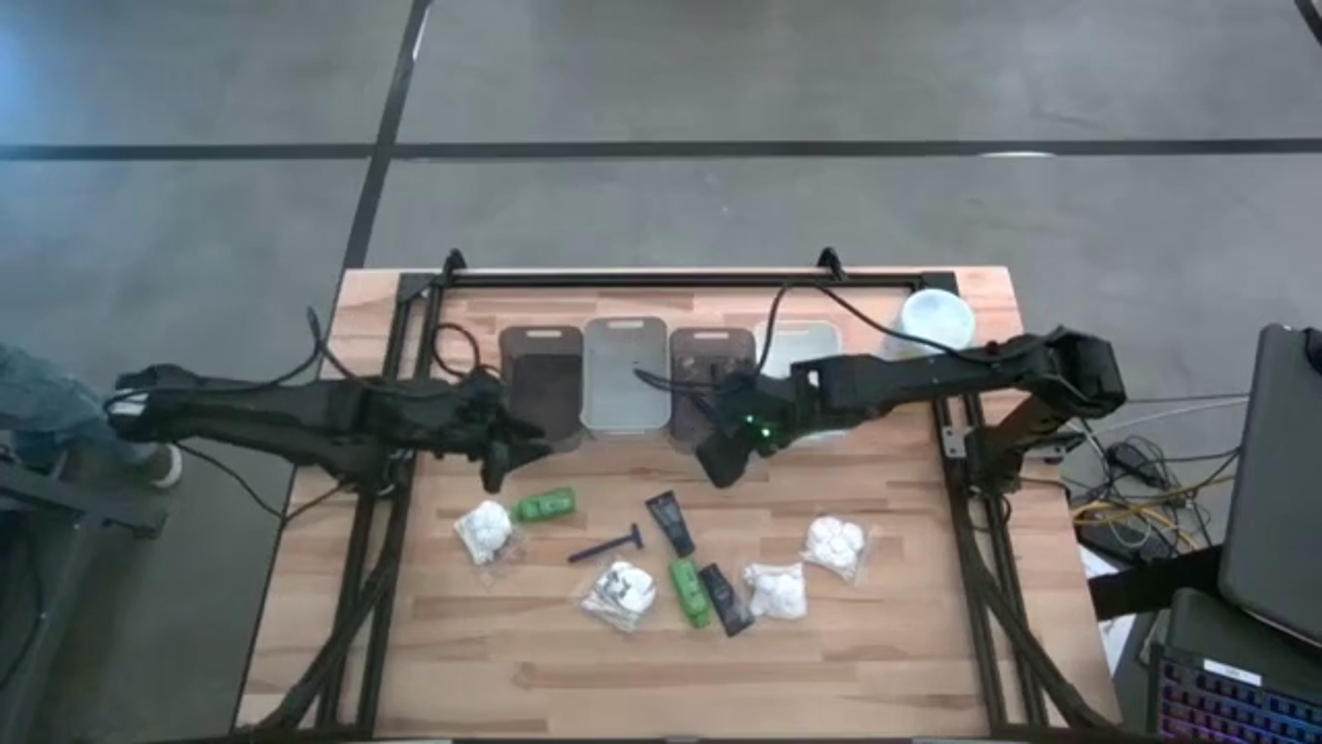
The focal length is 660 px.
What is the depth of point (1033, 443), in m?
0.824
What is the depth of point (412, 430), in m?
0.734
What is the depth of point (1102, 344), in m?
0.679
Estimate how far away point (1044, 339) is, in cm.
66.3
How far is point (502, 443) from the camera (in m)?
0.787
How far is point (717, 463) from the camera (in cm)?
80.8
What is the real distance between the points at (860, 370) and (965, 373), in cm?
10.4
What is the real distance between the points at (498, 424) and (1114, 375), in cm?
71.4
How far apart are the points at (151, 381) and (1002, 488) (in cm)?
110.6
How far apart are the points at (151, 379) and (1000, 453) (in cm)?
106.3
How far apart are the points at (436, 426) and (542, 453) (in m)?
0.138
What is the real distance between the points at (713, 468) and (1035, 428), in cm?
38.4
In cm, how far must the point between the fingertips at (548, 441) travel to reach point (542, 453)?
3.2
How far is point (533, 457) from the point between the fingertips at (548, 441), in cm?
4.0
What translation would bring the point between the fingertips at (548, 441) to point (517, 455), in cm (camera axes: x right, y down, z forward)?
-3.1, 1.3, -4.7
